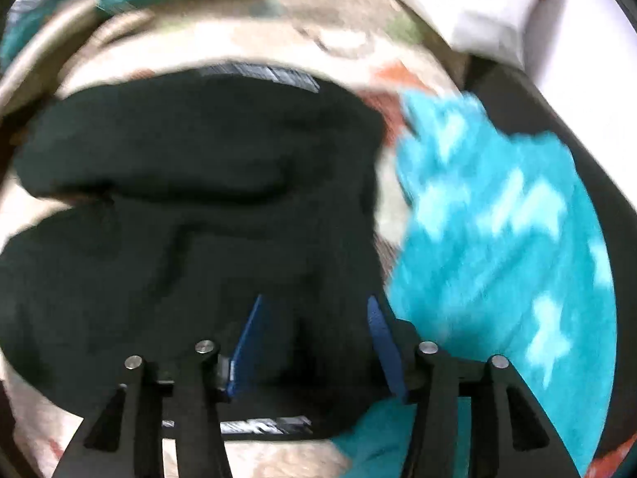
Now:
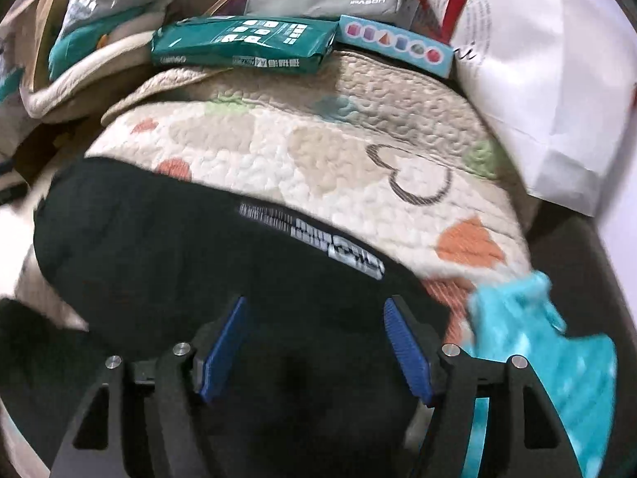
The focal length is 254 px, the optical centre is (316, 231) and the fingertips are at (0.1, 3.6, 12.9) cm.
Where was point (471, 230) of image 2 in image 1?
[397, 71]
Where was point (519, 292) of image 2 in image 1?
[452, 105]
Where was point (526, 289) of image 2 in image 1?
[459, 105]
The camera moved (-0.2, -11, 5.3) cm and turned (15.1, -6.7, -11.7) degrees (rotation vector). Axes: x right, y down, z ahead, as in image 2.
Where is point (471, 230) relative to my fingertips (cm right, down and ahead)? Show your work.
In image 1: (397, 71)
Lens distortion: too large to triangulate
Depth by eye ≈ 26.2 cm
Right of the camera ≈ 18.4 cm
Down from the camera ≈ 0.0 cm
From the fingertips = (right, down, depth) - fingertips = (18.4, 0.0, 26.2) - (0.1, 3.6, 12.9) = (18.3, -3.6, 13.3) cm
Between the fingers? no
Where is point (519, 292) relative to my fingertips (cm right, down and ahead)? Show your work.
In image 1: (452, 105)
Lens distortion: too large to triangulate
Depth by eye ≈ 18.5 cm
Right of the camera ≈ 20.0 cm
Down from the camera ≈ 6.0 cm
From the fingertips = (right, down, depth) - fingertips = (20.0, 6.0, 18.5) - (0.1, 3.6, 12.9) = (19.9, 2.4, 5.6) cm
Between the fingers? no
